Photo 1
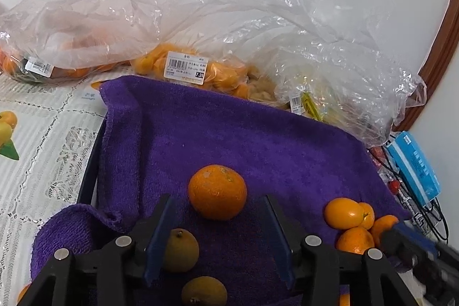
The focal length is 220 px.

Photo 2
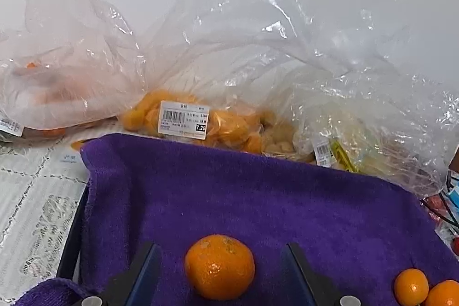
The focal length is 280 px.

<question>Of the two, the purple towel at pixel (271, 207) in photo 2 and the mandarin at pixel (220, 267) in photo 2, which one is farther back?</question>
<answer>The purple towel.</answer>
